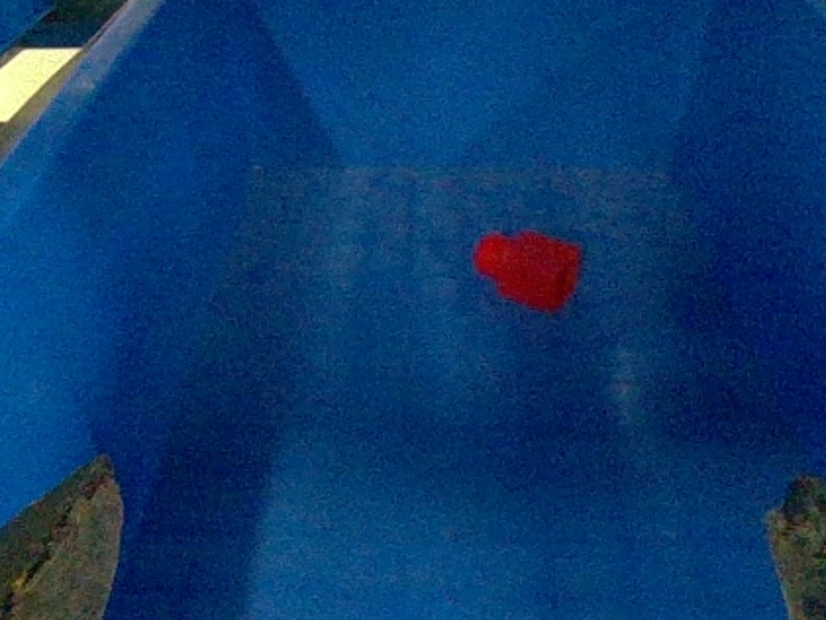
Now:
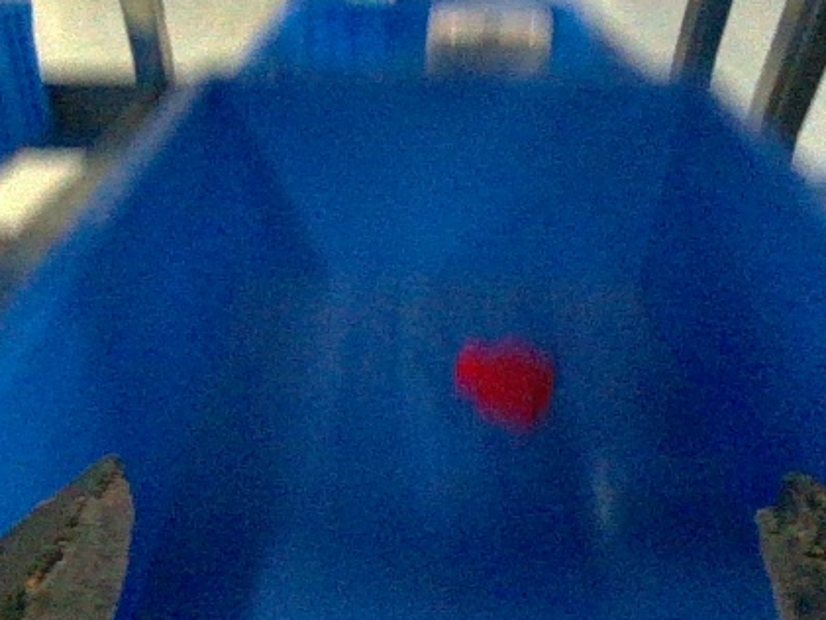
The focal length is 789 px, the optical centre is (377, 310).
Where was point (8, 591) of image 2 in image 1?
on the gripper
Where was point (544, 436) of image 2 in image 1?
[568, 327]
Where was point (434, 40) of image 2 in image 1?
out of view
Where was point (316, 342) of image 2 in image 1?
[328, 231]
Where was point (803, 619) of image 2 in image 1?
on the gripper
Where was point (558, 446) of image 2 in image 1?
[582, 337]
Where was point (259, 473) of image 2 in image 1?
[269, 368]
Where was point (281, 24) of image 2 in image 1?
out of view
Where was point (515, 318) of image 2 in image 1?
[538, 204]
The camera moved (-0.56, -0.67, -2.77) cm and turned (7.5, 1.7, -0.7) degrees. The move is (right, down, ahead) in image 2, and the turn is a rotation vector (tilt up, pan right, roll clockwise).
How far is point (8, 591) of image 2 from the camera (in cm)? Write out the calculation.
Same point in image 1: it moves with the camera, so can't triangulate
Estimated depth: about 7.3 cm
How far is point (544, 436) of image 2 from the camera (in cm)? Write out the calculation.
Same point in image 1: (568, 327)
Lens distortion: small
With the camera's turn undone = (568, 327) rotated by (-7.5, -1.7, 0.7) degrees = (545, 433)
Shift in y = 433 - 436 = -3 px, too small to triangulate
Estimated depth: about 48.3 cm
